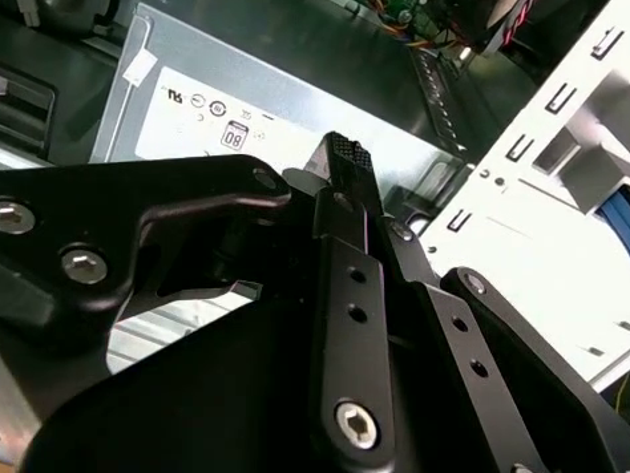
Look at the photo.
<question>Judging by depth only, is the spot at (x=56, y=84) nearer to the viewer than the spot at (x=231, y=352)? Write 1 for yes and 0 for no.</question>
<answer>0</answer>
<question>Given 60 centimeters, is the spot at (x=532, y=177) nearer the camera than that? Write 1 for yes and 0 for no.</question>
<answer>1</answer>
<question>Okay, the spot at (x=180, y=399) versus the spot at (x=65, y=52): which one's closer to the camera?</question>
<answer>the spot at (x=180, y=399)</answer>
